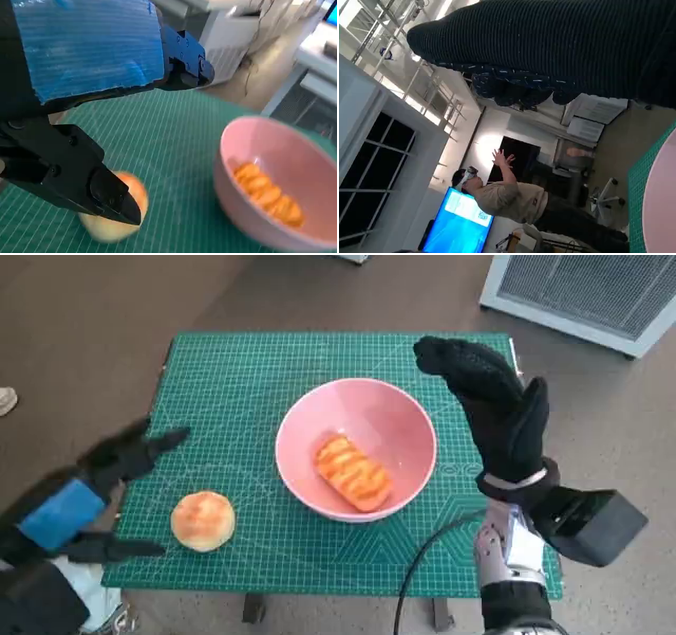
Report the point-to-point distance between the bun near column 114, row 230 and point column 26, row 233. Measure in cm. Digits only.
9.5
The bun near column 114, row 230 is how far from the camera in cm? Digits only.
22.2
How far away from the viewer does point column 228, row 180 sit in cm? Digits only.
25.4
Compute the depth of point column 228, row 203 in camera coordinates. Measure in cm. Digits only.
26.8
Any idea how far point column 288, row 245 is from point column 228, row 203 in cm? Digits only.
7.2
